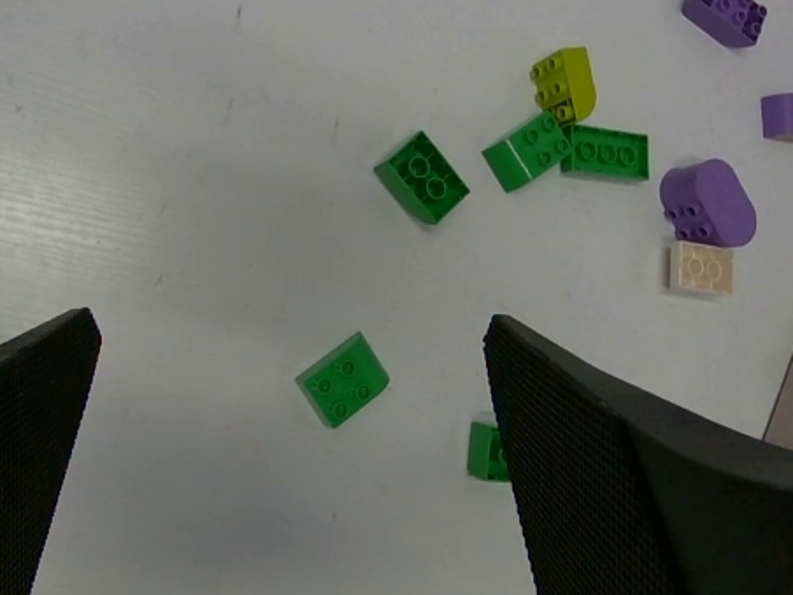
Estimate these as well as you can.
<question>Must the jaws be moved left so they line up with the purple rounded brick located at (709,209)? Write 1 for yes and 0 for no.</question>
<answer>0</answer>
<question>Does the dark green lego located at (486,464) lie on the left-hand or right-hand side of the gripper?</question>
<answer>right</answer>
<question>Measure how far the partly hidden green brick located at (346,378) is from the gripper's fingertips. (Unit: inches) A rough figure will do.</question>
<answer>9 in</answer>
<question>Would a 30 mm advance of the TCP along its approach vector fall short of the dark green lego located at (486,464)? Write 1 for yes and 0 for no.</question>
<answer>1</answer>
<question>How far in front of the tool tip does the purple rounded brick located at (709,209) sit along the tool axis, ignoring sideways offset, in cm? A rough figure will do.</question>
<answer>22 cm</answer>
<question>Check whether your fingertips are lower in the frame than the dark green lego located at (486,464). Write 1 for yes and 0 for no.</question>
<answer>0</answer>
